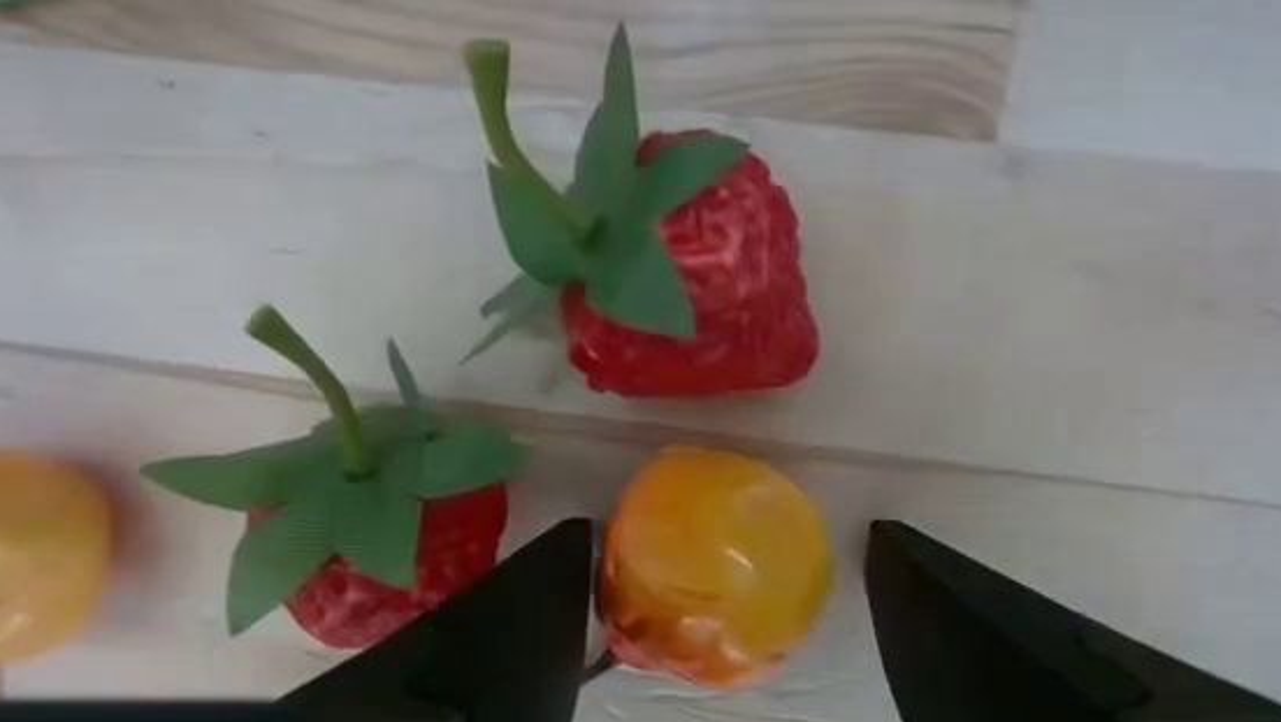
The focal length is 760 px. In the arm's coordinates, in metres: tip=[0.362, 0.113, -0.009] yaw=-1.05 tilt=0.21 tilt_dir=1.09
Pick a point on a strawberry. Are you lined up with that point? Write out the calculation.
Strawberry: pixel (662, 244)
Spot straight below the gripper: (734, 547)
Gap right in the picture ≈ -0.007 m
Gap up in the picture ≈ 0.041 m
Picture right, in the arm's axes = (cos(yaw), sin(yaw)) = (cos(-1.05), sin(-1.05)) = (0.498, -0.867)
Picture up, in the arm's axes = (-sin(yaw), cos(yaw)) = (0.867, 0.498)
Move = gap right * picture right + gap up * picture up = -0.007 * (0.498, -0.867) + 0.041 * (0.867, 0.498) = (0.032, 0.026) m
Goal = tip + move = (0.362, 0.113) + (0.032, 0.026) = (0.394, 0.139) m
Distance to move = sqrt(0.032^2 + 0.026^2) = 0.041 m
Lined up (within 0.02 m)? 0.041 >= 0.02, so no
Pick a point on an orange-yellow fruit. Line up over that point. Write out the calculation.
Orange-yellow fruit: pixel (12, 511)
Spot straight below the gripper: (734, 547)
Gap right in the picture ≈ -0.095 m
Gap up in the picture ≈ 0.006 m
Picture right, in the arm's axes = (cos(yaw), sin(yaw)) = (cos(-1.05), sin(-1.05)) = (0.498, -0.867)
Picture up, in the arm's axes = (-sin(yaw), cos(yaw)) = (0.867, 0.498)
Move = gap right * picture right + gap up * picture up = -0.095 * (0.498, -0.867) + 0.006 * (0.867, 0.498) = (-0.042, 0.085) m
Goal = tip + move = (0.362, 0.113) + (-0.042, 0.085) = (0.320, 0.198) m
Distance to move = sqrt((-0.042)^2 + 0.085^2) = 0.095 m
Lined up already (within 0.02 m)? 0.095 >= 0.02, so no
